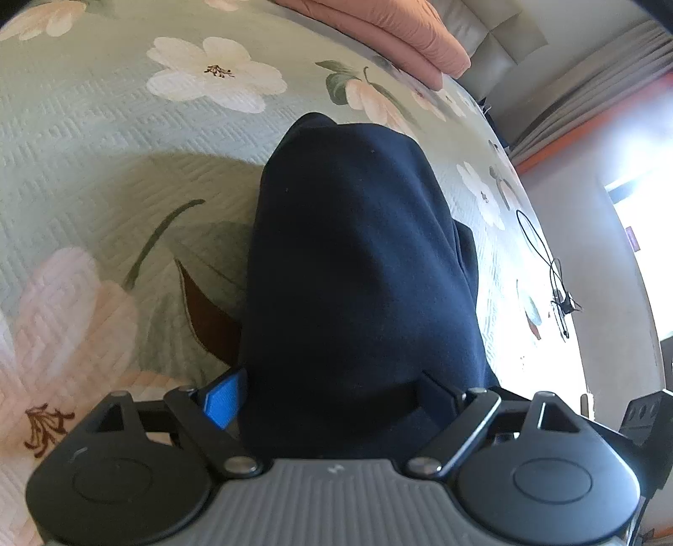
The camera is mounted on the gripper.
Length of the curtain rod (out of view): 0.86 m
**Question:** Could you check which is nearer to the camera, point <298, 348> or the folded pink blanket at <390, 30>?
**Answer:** point <298, 348>

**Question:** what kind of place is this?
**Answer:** It looks like a bedroom, with the camera looking across a bed.

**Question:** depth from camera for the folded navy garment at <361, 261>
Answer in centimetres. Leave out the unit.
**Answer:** 17

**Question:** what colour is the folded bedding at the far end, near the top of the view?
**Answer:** Salmon pink

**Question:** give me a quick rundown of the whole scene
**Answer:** A folded dark navy cloth item lies in front of the gripper on a large flower-patterned cover. Folded pinkish bedding sits at the far end, and a black cable lies near the right edge of the cover. A bright window and a curtain are visible on the right.

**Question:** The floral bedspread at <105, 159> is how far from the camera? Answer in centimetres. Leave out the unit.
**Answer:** 18

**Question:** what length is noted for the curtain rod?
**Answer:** The curtain rod is noted as 0.86 m long.

